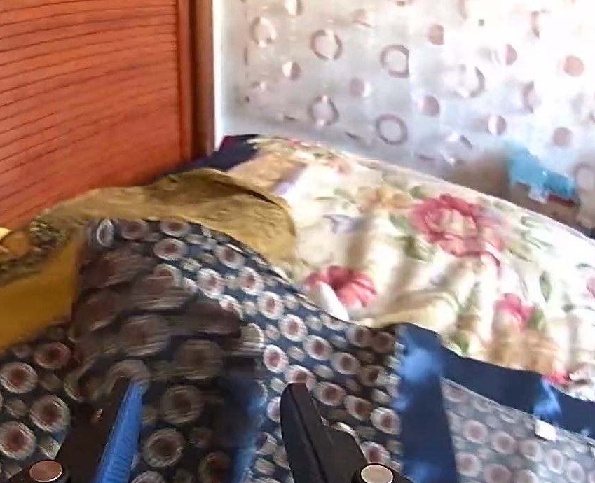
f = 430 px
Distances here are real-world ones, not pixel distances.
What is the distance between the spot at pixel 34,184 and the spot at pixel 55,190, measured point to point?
5.8 cm
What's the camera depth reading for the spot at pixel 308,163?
112.7 cm
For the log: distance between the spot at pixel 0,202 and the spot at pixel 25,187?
6.4 cm
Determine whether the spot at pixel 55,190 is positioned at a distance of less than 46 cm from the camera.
no
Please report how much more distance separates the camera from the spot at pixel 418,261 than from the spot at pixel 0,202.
17.1 cm
